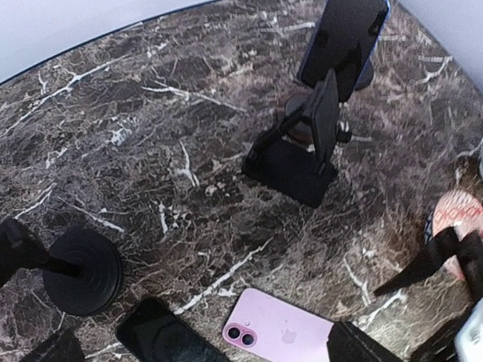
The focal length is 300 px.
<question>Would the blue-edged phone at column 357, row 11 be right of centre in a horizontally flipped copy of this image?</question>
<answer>No</answer>
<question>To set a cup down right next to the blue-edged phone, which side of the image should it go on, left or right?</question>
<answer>Right</answer>
